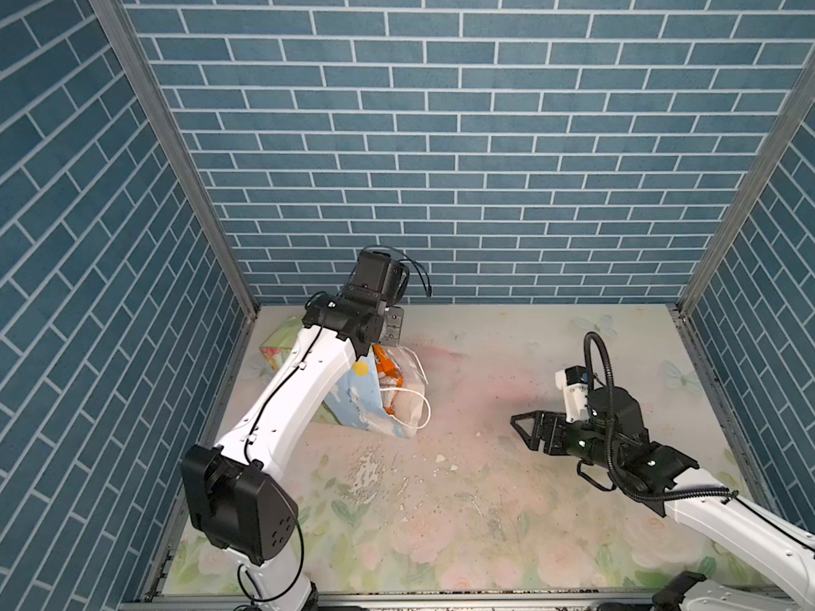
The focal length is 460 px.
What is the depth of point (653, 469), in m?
0.60
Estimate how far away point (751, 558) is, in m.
0.49
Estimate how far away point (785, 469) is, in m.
0.91
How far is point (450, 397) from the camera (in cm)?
105.2
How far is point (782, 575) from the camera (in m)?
0.46
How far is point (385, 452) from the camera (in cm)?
96.8
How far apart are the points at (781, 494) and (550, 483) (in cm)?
46.8
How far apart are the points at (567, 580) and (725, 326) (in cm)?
72.6
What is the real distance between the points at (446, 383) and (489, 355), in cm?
14.6
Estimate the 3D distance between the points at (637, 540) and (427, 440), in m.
0.45
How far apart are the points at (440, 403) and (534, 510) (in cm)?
30.9
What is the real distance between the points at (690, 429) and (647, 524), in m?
0.26
